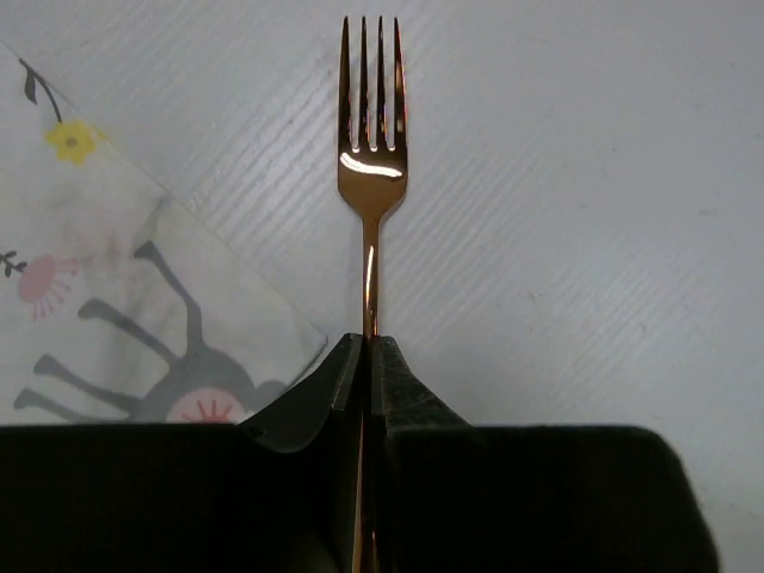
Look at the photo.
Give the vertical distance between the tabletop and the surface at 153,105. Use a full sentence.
Measured up from the tabletop, the surface at 153,105 is at 0 mm.

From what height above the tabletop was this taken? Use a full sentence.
The camera is 155 mm above the tabletop.

